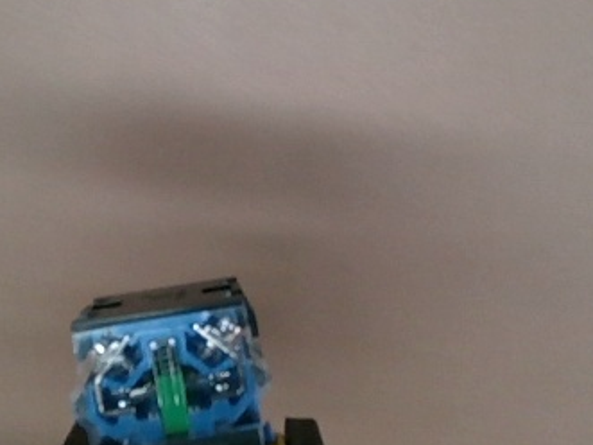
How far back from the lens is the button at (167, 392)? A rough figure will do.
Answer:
About 13cm.
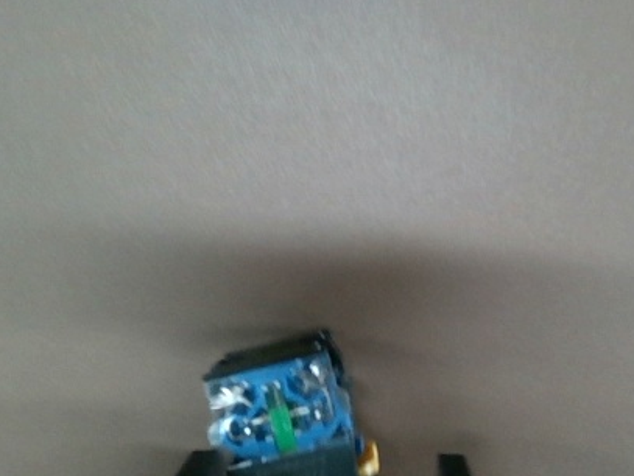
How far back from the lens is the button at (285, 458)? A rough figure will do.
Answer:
About 15cm.
